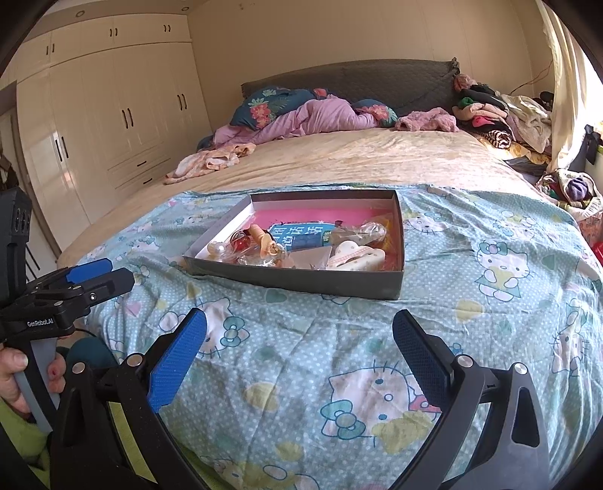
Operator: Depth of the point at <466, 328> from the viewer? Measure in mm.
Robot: I'd say 175 mm.
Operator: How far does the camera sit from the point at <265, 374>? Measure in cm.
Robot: Close to 19.2 cm.
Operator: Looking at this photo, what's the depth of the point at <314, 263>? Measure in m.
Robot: The camera is 0.263 m from the point at <314, 263>.
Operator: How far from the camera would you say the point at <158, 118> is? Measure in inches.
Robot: 74.4 in.
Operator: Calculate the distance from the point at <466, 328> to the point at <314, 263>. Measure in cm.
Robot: Roughly 18.3 cm in a straight line.
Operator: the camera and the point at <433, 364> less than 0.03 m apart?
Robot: No.
